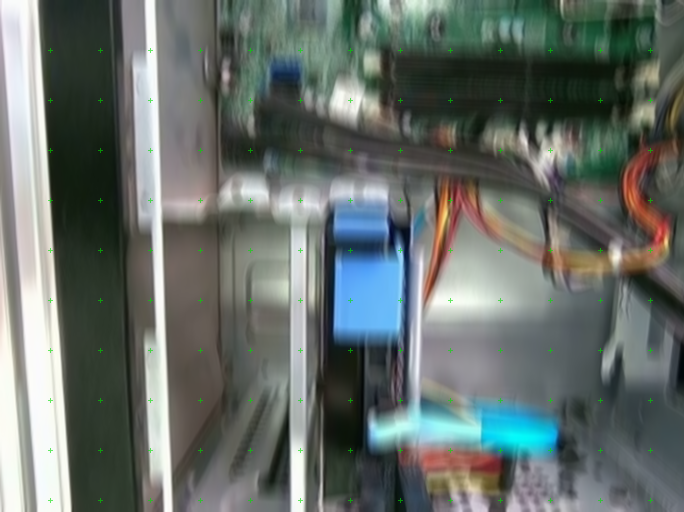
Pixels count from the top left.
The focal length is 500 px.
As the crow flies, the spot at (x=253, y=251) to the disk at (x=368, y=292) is 16.8 centimetres.
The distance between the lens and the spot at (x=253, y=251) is 30.7 centimetres.
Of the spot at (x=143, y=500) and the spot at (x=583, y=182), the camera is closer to the spot at (x=143, y=500).
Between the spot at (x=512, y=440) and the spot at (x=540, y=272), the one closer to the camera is the spot at (x=512, y=440).
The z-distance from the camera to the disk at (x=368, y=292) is 15.2 centimetres.
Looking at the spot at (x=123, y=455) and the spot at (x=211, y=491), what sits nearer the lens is the spot at (x=123, y=455).
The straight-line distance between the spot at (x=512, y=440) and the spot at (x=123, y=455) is 11.6 centimetres.
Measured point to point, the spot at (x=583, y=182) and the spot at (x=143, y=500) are 27.0 centimetres apart.
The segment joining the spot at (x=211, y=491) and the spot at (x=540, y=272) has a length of 22.7 centimetres.
